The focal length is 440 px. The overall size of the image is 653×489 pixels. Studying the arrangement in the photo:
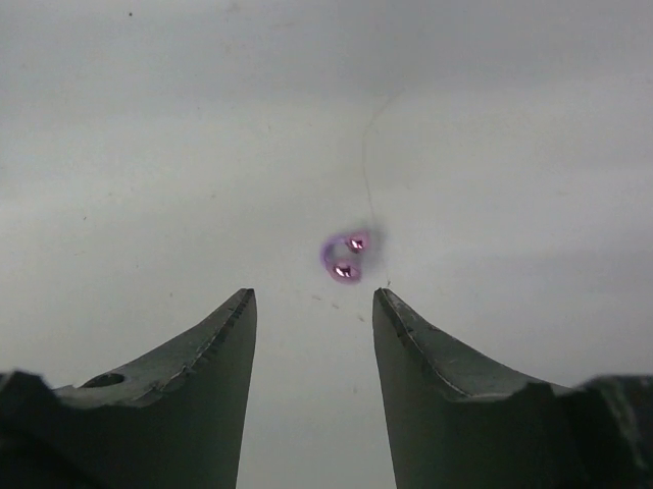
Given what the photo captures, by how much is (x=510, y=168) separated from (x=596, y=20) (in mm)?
102

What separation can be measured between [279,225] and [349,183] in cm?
4.5

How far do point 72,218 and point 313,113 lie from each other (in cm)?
14.5

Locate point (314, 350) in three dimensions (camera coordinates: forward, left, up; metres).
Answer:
(0.237, 0.007, -0.058)

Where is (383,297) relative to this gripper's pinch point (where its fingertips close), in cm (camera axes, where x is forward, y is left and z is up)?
(-1.3, -2.2, 0.1)

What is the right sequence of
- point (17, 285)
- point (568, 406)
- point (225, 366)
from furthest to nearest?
point (17, 285), point (225, 366), point (568, 406)

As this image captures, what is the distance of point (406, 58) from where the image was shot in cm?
25.0

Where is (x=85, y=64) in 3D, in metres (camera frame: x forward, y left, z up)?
(0.242, 0.136, 0.101)

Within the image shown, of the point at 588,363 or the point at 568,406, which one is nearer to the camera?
the point at 568,406

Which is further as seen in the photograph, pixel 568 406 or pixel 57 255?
pixel 57 255

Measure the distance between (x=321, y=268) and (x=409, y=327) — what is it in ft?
0.449

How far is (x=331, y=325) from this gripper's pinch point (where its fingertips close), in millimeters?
93

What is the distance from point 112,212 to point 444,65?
0.203 m

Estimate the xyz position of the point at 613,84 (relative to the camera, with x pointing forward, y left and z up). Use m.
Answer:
(0.254, -0.165, 0.092)

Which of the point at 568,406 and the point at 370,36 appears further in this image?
the point at 370,36

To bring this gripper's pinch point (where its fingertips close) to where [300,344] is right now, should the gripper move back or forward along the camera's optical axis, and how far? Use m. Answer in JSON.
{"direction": "forward", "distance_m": 0.088}

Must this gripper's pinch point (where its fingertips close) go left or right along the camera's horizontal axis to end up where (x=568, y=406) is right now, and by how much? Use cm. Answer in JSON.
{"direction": "right", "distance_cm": 2.7}

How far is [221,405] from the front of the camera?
0.094 m

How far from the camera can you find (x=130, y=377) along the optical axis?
0.241 feet

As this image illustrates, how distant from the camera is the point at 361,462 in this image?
0.234m

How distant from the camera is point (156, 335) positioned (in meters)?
0.234

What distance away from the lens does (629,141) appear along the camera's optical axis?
0.828 feet

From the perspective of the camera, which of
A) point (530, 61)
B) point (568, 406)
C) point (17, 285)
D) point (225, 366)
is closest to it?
point (568, 406)

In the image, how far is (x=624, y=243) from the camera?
0.815 feet

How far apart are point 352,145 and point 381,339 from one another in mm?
141

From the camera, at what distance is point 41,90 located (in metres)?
0.240

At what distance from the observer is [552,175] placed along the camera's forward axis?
9.82 inches
